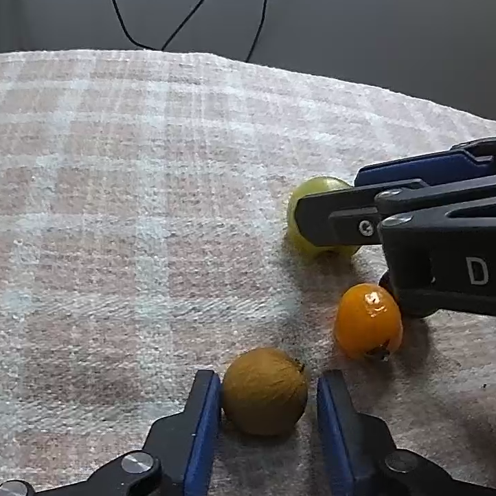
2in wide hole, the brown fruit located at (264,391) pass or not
Yes.
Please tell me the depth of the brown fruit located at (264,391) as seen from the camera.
109mm.
